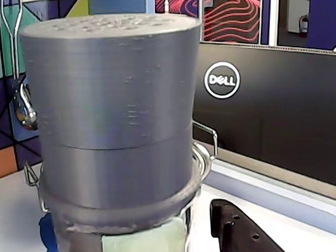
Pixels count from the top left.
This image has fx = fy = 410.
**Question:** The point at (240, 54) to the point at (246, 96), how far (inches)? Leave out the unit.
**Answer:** 2.5

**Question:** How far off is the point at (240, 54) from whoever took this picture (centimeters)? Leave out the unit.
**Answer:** 58.9

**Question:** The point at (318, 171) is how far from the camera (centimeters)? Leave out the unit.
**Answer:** 57.9

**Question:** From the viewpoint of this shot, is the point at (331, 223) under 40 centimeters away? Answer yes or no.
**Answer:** yes

